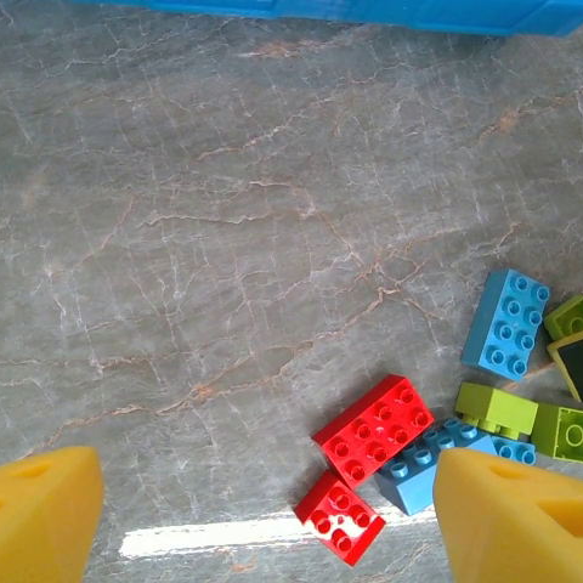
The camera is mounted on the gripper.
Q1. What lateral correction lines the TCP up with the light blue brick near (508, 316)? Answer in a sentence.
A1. The arm's lateral step to align the jaws with the light blue brick near (508, 316) is 148 mm to the right.

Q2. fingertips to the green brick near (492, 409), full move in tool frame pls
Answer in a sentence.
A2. The hand-frame displacement from the fingertips to the green brick near (492, 409) is 129 mm to the right, 107 mm down and 149 mm forward.

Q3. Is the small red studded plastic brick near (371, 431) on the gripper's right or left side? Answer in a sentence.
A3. To bring the tool in line with the small red studded plastic brick near (371, 431), nudge it right.

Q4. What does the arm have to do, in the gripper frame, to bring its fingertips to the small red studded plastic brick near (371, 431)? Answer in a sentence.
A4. The hand-frame displacement from the fingertips to the small red studded plastic brick near (371, 431) is 58 mm to the right, 112 mm down and 136 mm forward.

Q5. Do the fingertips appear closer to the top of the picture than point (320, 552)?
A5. Yes.

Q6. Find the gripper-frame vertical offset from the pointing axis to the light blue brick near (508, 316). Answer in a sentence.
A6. The up/down move of the end effector in its own frame that lines it up with the light blue brick near (508, 316) is 69 mm down.

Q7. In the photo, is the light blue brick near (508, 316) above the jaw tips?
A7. Yes.

